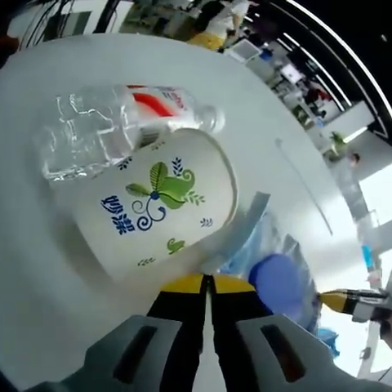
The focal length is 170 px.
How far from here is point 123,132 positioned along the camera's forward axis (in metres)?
0.093

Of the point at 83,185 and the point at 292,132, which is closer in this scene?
the point at 83,185

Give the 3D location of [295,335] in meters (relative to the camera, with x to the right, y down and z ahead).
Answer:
(0.038, 0.054, 0.042)

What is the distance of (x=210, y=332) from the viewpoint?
0.108m

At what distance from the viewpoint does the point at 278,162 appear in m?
0.305

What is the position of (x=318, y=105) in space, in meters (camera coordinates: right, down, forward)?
(3.830, -2.907, 3.891)

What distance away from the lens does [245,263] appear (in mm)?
146

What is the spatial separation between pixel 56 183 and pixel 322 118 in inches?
240.83

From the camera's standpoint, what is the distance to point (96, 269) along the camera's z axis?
0.091 meters

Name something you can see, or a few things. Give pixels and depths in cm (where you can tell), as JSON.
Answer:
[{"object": "clear plastic bottle", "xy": [108, 130]}, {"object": "white paper cup", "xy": [157, 204], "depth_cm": 7.1}]

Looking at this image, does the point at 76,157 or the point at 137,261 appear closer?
the point at 137,261

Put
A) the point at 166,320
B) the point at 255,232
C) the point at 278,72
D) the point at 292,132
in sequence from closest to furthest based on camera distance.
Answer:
the point at 166,320
the point at 255,232
the point at 292,132
the point at 278,72

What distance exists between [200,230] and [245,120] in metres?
0.285

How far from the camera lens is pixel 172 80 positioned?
0.234 metres

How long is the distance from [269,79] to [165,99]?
4.837m

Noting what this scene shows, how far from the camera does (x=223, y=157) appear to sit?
0.094m

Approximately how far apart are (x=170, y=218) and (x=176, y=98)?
0.303ft

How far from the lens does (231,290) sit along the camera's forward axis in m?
0.087
